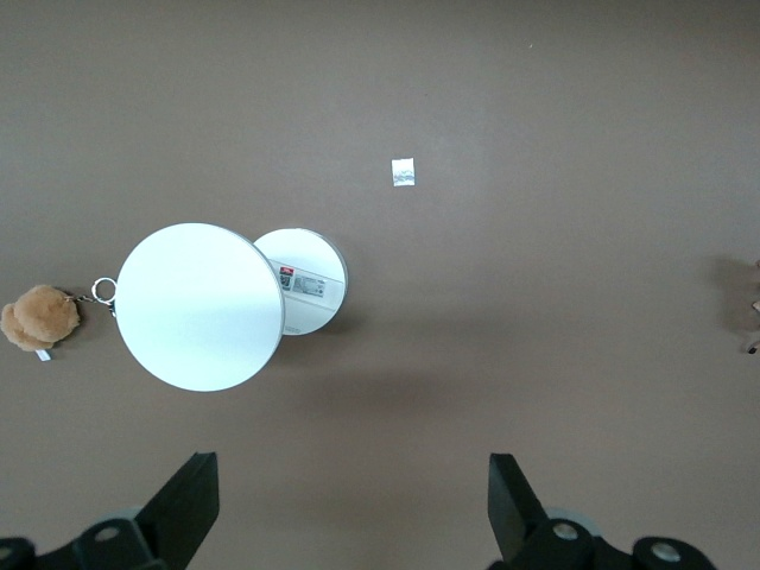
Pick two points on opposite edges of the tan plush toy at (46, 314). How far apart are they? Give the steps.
Actual size ≈ 7.8 cm
Edges: (9, 339), (71, 298)
Apparent size = √((71 − 9)² + (339 − 298)²) = 74 px
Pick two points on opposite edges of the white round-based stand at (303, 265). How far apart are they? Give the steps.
Actual size ≈ 11.1 cm
Edges: (291, 229), (323, 326)
Apparent size = √((323 − 291)² + (326 − 229)²) = 102 px
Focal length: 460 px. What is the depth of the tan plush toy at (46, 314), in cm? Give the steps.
Distance = focal length × actual size / apparent size = 460 × 7.8 / 74 = 48.5 cm
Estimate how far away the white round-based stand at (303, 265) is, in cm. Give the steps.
Distance = focal length × actual size / apparent size = 460 × 11.1 / 102 = 50.1 cm
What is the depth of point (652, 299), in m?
0.535
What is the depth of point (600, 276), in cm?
53.1
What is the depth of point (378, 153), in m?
0.513
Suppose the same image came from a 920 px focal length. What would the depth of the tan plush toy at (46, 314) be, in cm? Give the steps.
Distance = focal length × actual size / apparent size = 920 × 7.8 / 74 = 97.0 cm
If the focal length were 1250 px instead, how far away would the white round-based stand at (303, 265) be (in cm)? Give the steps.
Distance = focal length × actual size / apparent size = 1250 × 11.1 / 102 = 136.0 cm
